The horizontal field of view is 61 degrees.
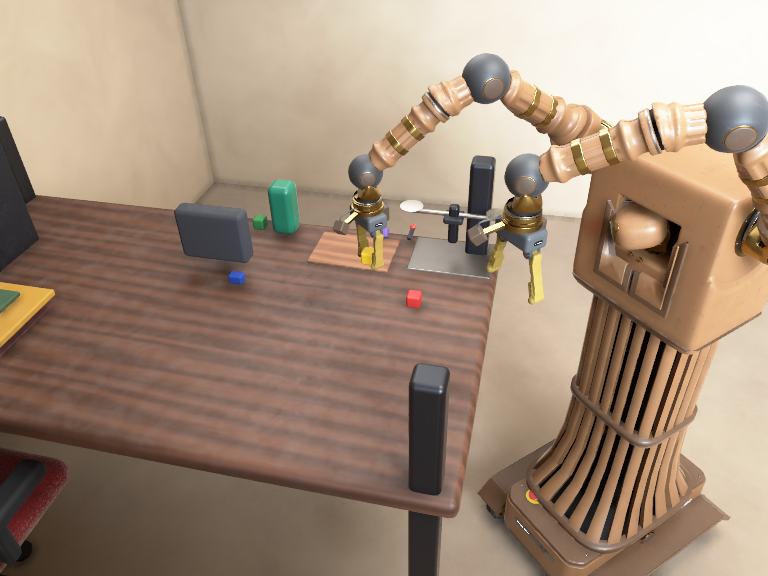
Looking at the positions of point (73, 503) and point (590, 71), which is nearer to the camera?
point (73, 503)

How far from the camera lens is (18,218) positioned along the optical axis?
175.9 cm

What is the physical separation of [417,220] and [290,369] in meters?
2.082

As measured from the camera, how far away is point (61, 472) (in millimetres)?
1546

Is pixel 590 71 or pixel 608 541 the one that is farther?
pixel 590 71

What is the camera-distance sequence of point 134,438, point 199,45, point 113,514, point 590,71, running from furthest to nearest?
point 199,45 > point 590,71 > point 113,514 > point 134,438

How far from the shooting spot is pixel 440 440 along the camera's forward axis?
105.4 centimetres

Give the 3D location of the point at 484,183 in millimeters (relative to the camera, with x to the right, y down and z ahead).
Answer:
(248, -258, 1600)

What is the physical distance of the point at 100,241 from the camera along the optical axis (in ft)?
5.994

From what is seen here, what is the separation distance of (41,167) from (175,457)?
5.463 feet

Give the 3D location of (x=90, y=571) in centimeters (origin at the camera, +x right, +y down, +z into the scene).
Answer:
(-84.9, 82.0, 187.5)

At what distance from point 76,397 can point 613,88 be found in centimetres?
257.7

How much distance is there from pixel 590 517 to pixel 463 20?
218.2cm

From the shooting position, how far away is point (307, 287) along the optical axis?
5.363 ft

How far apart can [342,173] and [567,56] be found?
129.0 cm

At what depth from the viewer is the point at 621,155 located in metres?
0.960

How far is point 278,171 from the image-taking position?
362.0cm

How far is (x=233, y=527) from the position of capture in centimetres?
197.9

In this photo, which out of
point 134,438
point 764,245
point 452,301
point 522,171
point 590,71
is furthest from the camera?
point 590,71

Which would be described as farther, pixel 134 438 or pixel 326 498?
pixel 326 498

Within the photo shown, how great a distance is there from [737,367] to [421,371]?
1.958m

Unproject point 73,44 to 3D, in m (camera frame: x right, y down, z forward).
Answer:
(-1.200, -0.941, 2.505)

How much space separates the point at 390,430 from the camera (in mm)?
1261
